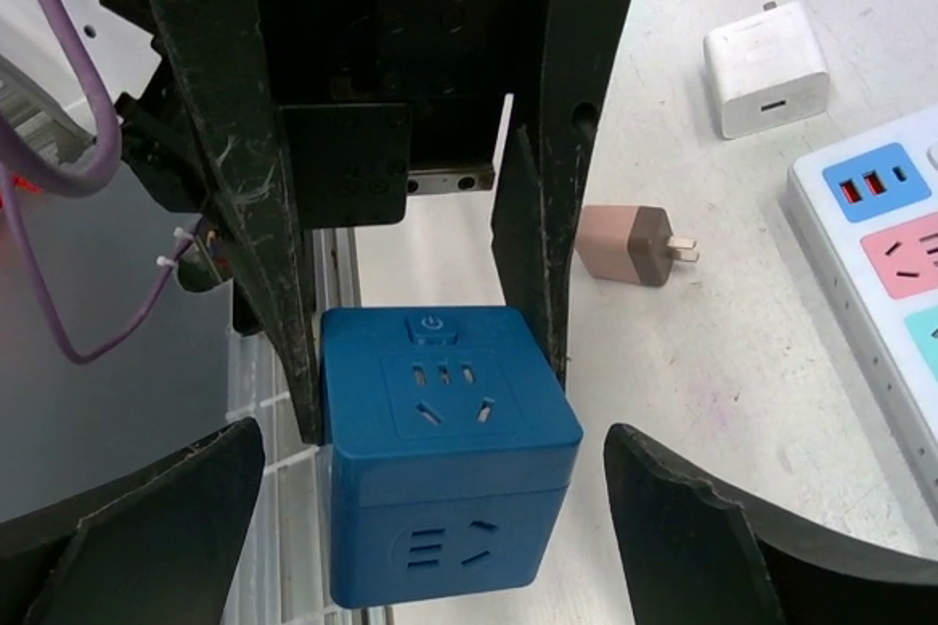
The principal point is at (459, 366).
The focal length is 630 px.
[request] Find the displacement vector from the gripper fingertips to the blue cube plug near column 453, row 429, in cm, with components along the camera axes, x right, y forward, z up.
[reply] [0.5, -0.5, 0.2]
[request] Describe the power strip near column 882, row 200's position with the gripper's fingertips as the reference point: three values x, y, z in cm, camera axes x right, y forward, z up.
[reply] [19.6, 13.0, 9.1]
